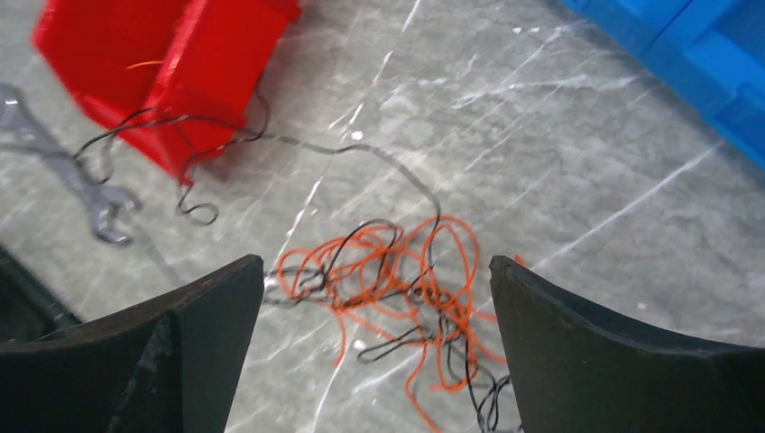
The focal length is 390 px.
Prompt: Which direction, left or right, do you sweep the wrench at pixel (105, 198) to get it farther from the gripper, as the camera sees it?
Response: left

Prompt: If the red plastic bin at pixel (203, 41) must leave the photo by the nearest side, which way does it travel, right or left?
Response: left

Prompt: Stitching this image onto the right end of a panorama, would the red plastic bin at pixel (203, 41) sit nearer the stitch line than the far edge?
Response: yes

